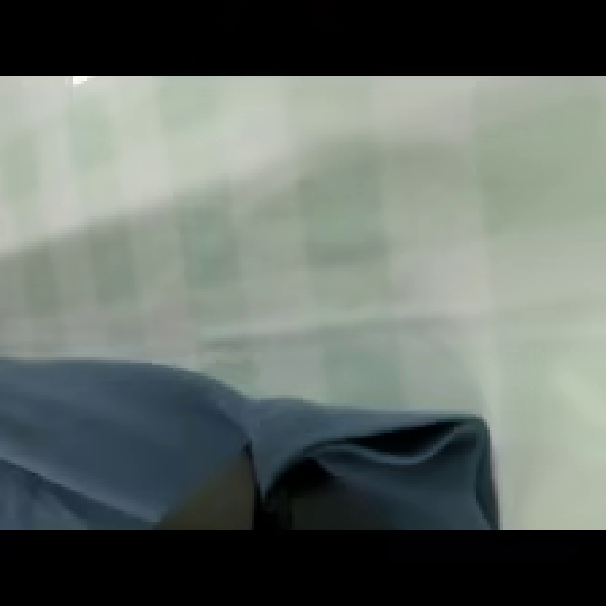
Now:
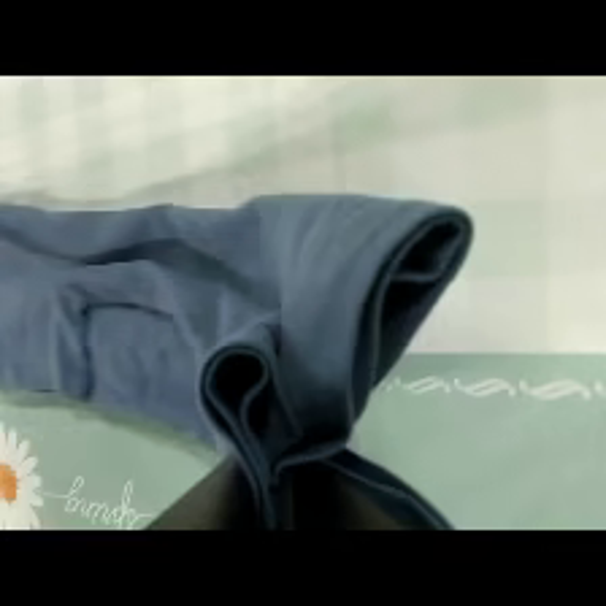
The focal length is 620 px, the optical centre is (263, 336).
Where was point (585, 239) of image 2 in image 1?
out of view
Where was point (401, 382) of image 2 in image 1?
out of view
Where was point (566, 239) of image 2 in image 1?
out of view
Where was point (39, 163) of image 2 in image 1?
out of view
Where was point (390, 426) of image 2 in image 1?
out of view
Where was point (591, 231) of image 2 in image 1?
out of view
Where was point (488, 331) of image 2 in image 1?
out of view
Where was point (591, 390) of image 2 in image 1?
out of view
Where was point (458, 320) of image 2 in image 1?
out of view
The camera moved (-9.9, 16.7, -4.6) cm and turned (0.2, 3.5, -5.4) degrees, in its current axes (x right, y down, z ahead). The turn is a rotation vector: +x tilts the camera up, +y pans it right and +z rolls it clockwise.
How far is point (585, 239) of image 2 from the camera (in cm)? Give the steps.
Same point in image 1: out of view, so can't triangulate
Depth by eye ≈ 29.9 cm
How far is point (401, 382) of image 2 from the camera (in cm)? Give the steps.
Same point in image 1: out of view, so can't triangulate
Depth by eye ≈ 36.4 cm
